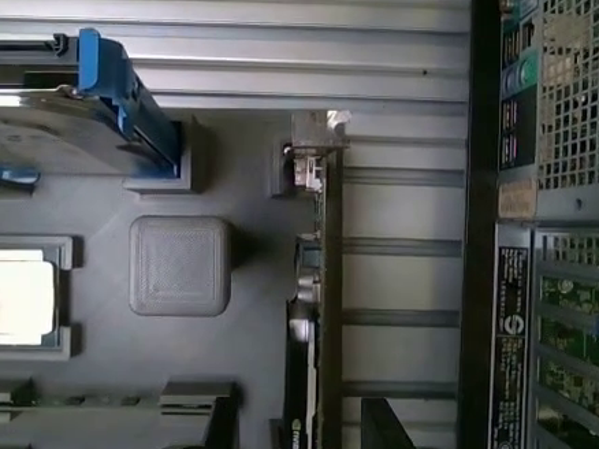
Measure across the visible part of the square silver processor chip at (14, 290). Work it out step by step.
Real span ~ 4.2 cm
Opposite edges: (14, 260), (14, 344)
Apparent span = 344 - 260 = 84 px
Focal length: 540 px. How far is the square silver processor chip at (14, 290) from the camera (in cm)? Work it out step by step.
Depth = focal length * real span / apparent span = 540 * 4.2 / 84 = 27.0 cm
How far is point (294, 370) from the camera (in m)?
0.217
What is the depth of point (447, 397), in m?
0.291
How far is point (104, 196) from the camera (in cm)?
29.0
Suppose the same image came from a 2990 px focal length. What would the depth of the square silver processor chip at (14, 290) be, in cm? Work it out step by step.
Depth = focal length * real span / apparent span = 2990 * 4.2 / 84 = 149.5 cm
